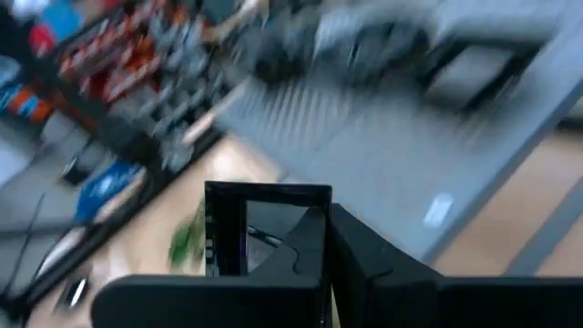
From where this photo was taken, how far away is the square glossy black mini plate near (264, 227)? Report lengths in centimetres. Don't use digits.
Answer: Eleven centimetres.
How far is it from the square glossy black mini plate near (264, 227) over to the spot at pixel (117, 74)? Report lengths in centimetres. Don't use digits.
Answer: Two hundred twenty centimetres.
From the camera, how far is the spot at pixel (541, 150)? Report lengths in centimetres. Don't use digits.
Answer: Thirty centimetres.
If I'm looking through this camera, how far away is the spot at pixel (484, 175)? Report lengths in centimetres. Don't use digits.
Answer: Fifteen centimetres.
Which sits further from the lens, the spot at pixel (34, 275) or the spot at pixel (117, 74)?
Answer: The spot at pixel (117, 74).
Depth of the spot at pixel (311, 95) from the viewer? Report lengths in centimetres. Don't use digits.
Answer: Twenty-nine centimetres.
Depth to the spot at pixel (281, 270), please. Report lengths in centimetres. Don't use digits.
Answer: Six centimetres.
